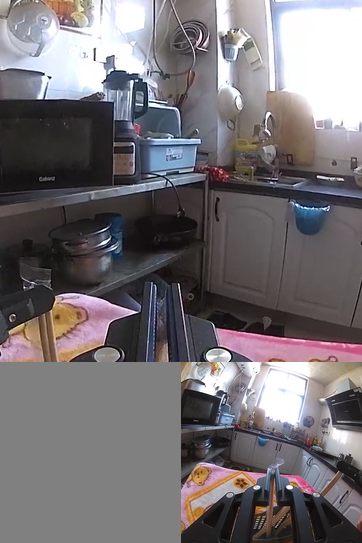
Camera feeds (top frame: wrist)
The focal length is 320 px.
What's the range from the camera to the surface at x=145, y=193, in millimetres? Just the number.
1817
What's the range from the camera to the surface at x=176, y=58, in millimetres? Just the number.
1876
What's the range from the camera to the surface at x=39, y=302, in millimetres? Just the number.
178
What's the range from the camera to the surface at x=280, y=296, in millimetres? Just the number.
1485
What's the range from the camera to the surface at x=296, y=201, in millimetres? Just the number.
1390
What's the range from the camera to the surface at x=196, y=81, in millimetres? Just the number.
1910
